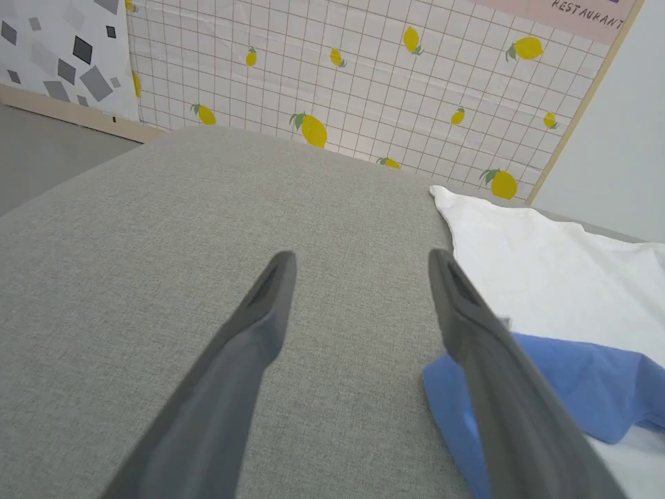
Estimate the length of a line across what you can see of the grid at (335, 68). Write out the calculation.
Real size ≈ 125.9 cm
Endpoints: (129, 29), (573, 115)
Apparent size = √((573 - 129)² + (115 - 29)²) = 452 px
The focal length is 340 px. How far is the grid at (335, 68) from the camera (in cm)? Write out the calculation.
Distance from the camera = focal length × real size / apparent size = 340 × 125.9 / 452 = 94.7 cm
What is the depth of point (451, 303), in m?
0.095
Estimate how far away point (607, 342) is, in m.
0.291
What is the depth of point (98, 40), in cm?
97.6
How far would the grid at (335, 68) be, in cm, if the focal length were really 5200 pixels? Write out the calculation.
Distance from the camera = focal length × real size / apparent size = 5200 × 125.9 / 452 = 1448.4 cm
